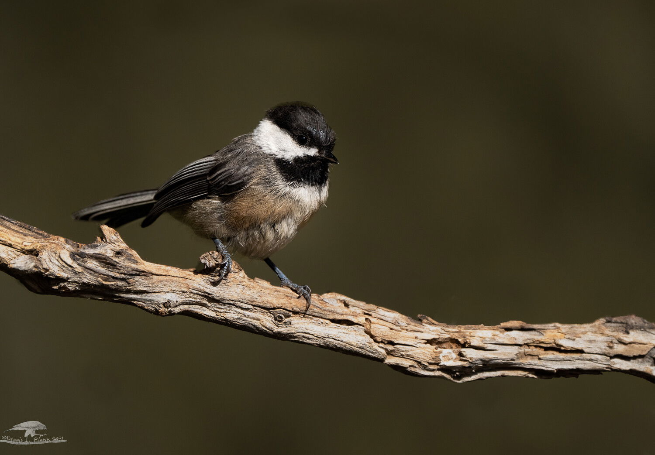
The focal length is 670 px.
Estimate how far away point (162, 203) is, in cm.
29.9
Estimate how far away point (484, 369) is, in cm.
24.9
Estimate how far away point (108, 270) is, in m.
0.232
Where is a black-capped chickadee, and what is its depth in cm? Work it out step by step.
Location: (243, 189)
Endpoints: (77, 218), (336, 158)
Size in pixels = sqrt((336 - 77)^2 + (218 - 158)^2) = 266 px
True size: about 11.3 cm
Depth = focal length * true size / size in pixels = 670 * 11.3 / 266 = 28.5 cm
